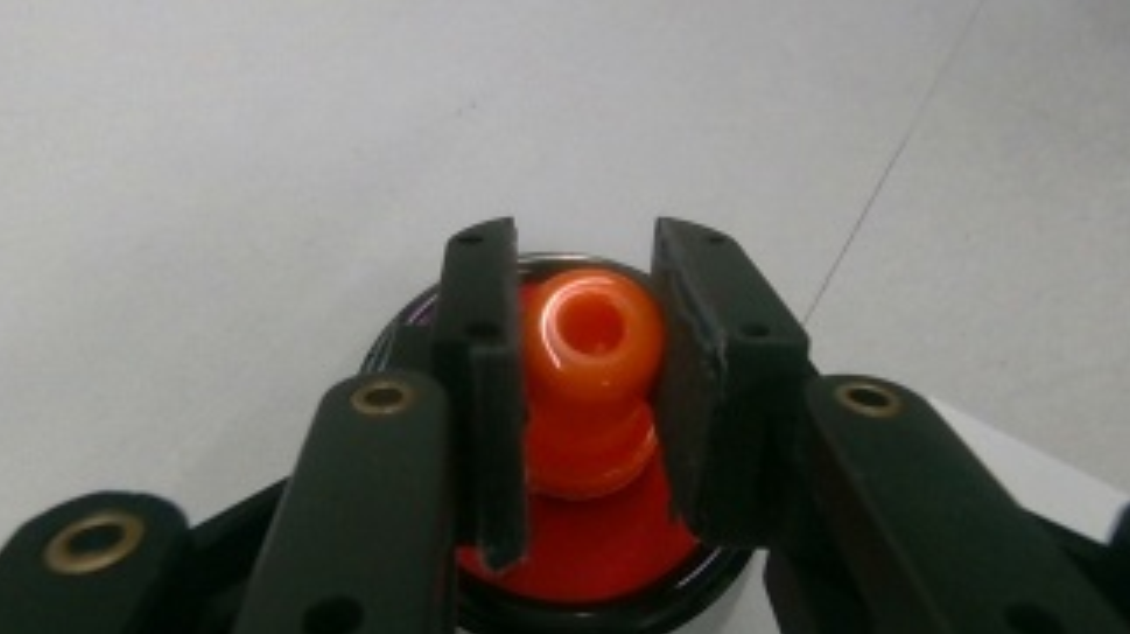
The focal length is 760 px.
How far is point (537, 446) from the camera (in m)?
0.104
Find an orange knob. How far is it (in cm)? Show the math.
Location: (589, 317)
Edge pixels: (592, 271), (592, 495)
Span in the image = 495 - 271 = 224 px
Real span ≈ 3.1 cm
Distance from the camera = focal length · real span / span in the image = 760 · 3.1 / 224 = 10.5 cm
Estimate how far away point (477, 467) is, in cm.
7.9
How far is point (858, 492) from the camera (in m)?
0.062
